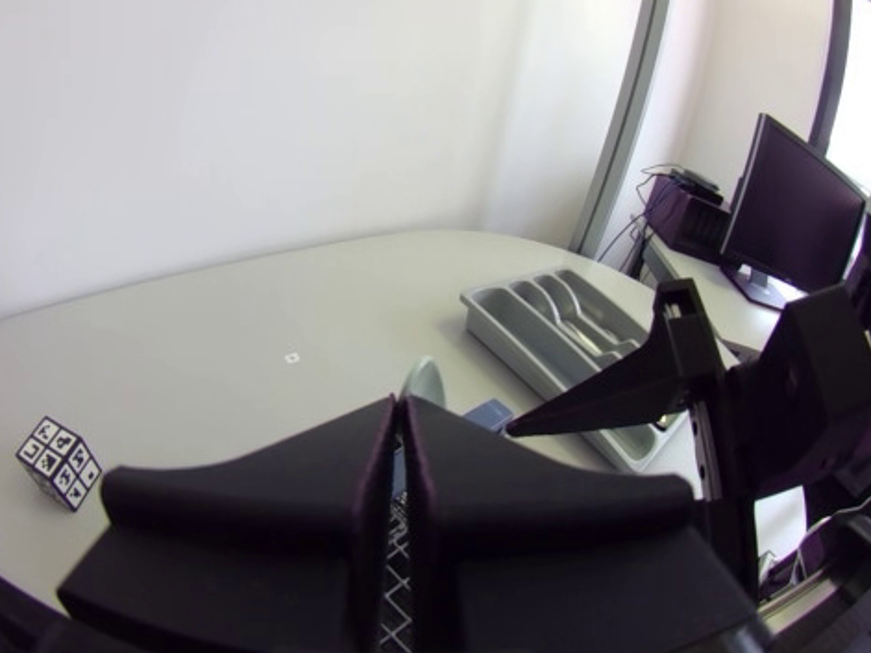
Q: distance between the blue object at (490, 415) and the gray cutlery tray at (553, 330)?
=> 39.4 cm.
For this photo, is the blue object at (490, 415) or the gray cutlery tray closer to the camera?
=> The blue object.
